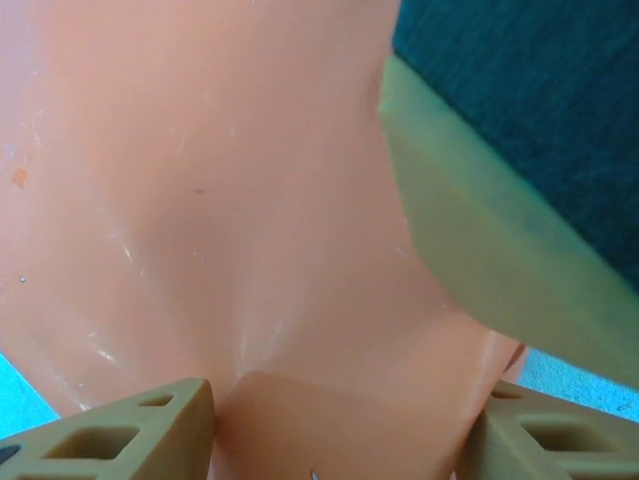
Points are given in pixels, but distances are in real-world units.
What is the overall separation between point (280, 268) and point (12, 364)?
0.11 metres

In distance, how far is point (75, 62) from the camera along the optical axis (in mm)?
122

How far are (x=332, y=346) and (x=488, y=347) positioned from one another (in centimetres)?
2.7

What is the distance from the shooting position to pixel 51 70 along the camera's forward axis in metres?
0.13

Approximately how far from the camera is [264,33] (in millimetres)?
94

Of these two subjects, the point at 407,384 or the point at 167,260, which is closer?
the point at 407,384

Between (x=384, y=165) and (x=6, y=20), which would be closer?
(x=384, y=165)

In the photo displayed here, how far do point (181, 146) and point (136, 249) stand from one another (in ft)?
0.09

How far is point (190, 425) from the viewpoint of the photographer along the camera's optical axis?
0.265ft

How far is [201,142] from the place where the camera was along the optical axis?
101 millimetres

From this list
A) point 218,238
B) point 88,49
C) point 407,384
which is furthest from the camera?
point 88,49

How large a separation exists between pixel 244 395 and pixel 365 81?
6.6 centimetres

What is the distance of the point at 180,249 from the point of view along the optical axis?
0.10 metres

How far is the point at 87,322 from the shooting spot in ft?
0.38

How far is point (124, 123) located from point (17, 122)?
1.88 inches

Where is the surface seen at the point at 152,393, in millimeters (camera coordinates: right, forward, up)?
(-33, 84, -30)

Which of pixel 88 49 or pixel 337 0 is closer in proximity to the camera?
pixel 337 0

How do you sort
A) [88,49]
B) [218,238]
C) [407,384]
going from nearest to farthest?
1. [407,384]
2. [218,238]
3. [88,49]

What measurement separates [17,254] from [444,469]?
133 millimetres

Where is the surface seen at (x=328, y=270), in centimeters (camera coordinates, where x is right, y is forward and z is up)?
(0.2, 8.0, -0.6)

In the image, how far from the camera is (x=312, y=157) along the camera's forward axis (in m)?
0.09

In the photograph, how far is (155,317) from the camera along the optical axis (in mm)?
104

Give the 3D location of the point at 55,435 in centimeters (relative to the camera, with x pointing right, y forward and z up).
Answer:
(-4.2, 6.9, -3.1)
